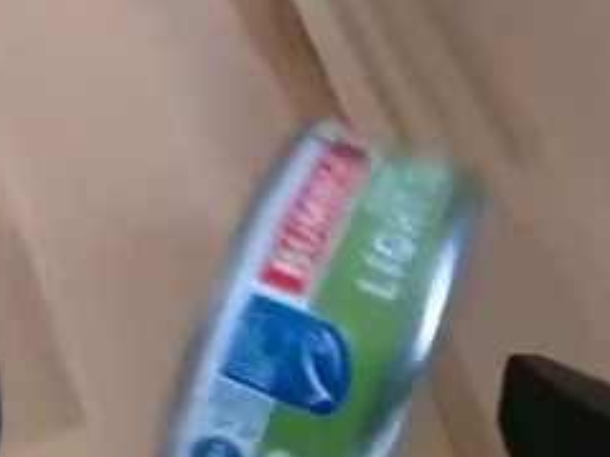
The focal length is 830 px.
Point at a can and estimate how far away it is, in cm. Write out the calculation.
Location: (316, 333)
Opposite edges: (206, 306), (412, 386)
Size in pixels = √((412 - 206)² + (386 - 306)²) = 221 px
Physical size ≈ 3.3 cm
Distance = focal length · physical size / size in pixels = 830 · 3.3 / 221 = 12.4 cm
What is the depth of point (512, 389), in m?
0.10
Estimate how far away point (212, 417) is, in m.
0.13
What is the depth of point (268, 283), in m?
0.13
